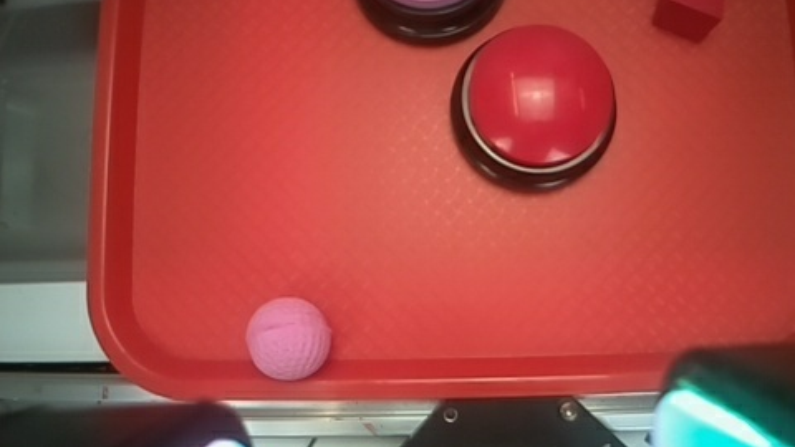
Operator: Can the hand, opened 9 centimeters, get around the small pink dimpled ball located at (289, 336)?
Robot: yes
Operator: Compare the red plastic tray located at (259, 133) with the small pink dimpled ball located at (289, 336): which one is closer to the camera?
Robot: small pink dimpled ball
